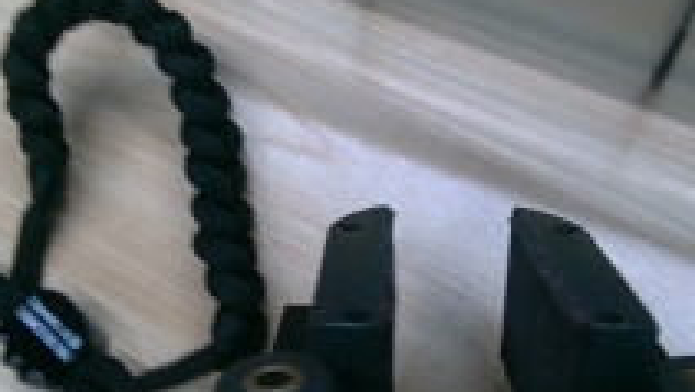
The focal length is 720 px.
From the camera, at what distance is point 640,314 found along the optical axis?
0.071 meters

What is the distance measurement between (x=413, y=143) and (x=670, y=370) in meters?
0.073

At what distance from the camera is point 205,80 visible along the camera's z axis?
0.439 feet

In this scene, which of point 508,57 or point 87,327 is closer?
point 87,327

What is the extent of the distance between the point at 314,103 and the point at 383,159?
0.018m

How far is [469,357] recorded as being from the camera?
0.115m

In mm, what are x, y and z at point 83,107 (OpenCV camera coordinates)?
(-51, -17, 145)

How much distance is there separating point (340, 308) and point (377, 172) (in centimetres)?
5.9

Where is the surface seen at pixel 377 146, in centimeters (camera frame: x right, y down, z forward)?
(0.6, -0.9, 13.4)

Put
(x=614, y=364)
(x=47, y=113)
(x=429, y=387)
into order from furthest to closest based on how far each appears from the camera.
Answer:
(x=47, y=113) → (x=429, y=387) → (x=614, y=364)

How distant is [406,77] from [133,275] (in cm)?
6.3

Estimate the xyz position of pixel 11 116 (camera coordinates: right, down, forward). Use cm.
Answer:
(-6.6, -1.5, 14.6)

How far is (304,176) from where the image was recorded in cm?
13.3

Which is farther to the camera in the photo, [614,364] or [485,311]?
[485,311]

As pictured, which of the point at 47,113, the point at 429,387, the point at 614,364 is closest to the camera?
the point at 614,364

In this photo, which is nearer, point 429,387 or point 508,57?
point 429,387

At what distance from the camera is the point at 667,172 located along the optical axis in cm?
12.6

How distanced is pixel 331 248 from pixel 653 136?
7.4 cm

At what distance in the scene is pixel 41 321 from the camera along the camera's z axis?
11.8 centimetres

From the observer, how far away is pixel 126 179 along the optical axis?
137 mm

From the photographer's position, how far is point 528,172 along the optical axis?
0.421 ft

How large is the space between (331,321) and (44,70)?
0.296 ft

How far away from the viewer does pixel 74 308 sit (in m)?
0.120
